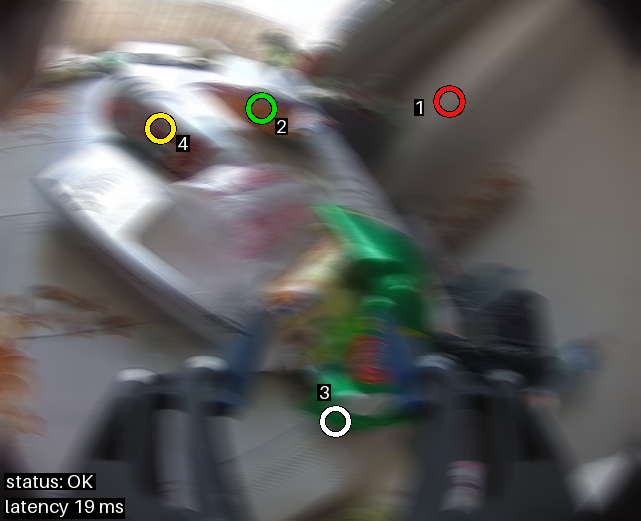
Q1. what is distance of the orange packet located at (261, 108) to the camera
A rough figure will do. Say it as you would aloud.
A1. two hundred twenty-five millimetres

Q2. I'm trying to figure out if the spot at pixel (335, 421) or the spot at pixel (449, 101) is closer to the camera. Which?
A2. the spot at pixel (335, 421)

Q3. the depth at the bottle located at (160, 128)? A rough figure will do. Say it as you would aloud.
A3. one hundred forty-three millimetres

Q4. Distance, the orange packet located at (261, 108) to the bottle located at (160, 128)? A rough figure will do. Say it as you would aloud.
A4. one hundred seventeen millimetres

